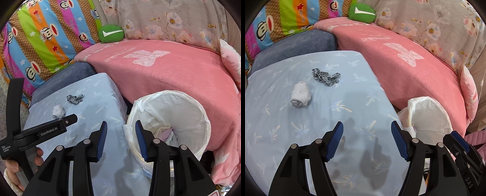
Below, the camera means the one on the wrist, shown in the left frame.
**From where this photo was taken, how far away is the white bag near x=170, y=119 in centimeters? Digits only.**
35.1

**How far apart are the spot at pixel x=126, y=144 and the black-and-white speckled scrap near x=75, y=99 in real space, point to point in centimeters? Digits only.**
29.4

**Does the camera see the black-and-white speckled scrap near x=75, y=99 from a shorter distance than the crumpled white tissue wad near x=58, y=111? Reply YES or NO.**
NO

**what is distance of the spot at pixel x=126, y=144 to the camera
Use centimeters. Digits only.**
21.3

